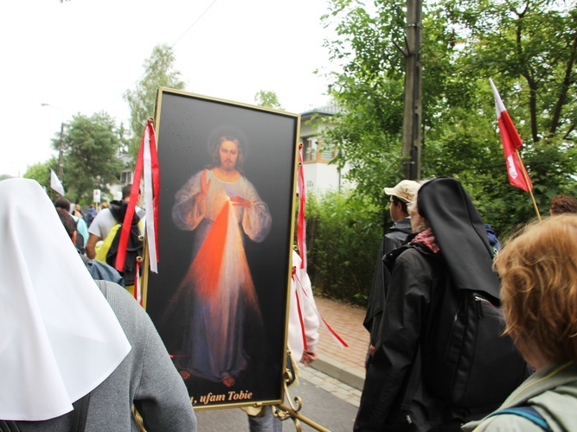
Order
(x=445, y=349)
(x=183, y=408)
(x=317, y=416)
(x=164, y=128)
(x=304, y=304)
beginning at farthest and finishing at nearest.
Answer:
(x=317, y=416) → (x=304, y=304) → (x=164, y=128) → (x=445, y=349) → (x=183, y=408)

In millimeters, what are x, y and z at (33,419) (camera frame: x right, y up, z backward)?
(-596, -476, -1156)

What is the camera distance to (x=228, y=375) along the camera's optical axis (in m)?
2.96

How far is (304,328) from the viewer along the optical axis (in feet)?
11.0

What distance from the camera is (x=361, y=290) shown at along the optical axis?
9.74 metres

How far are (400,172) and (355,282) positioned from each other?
3.66 m

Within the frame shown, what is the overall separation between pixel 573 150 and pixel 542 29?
1880 mm

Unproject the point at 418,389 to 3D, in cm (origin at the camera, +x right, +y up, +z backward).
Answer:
(54, -72, -203)

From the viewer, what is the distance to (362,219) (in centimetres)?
908

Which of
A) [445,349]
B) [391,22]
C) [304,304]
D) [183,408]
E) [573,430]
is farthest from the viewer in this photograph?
[391,22]

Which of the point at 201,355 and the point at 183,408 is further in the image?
the point at 201,355

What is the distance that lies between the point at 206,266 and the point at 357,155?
17.4 ft

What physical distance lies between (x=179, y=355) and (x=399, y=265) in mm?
1452

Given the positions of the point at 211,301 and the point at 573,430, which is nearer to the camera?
the point at 573,430

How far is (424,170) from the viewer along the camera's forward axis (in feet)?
23.0

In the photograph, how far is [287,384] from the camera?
10.4 feet

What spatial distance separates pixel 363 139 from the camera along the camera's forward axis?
7.98 m

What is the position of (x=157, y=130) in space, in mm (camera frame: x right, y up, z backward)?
(-734, 481, -2757)

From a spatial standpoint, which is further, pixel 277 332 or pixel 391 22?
pixel 391 22

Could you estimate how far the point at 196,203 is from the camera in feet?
9.56

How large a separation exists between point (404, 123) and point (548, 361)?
595 cm

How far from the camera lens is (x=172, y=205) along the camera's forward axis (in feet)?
9.37

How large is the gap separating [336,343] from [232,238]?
4614 millimetres
